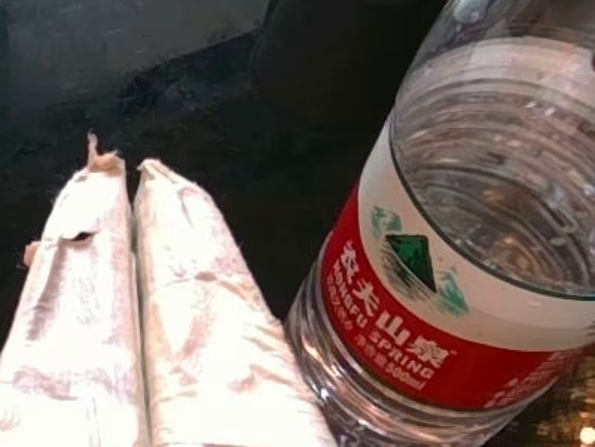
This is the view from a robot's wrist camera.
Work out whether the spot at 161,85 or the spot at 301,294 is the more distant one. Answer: the spot at 161,85
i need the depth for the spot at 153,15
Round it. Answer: 0.38 meters
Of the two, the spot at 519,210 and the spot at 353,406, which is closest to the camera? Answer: the spot at 519,210
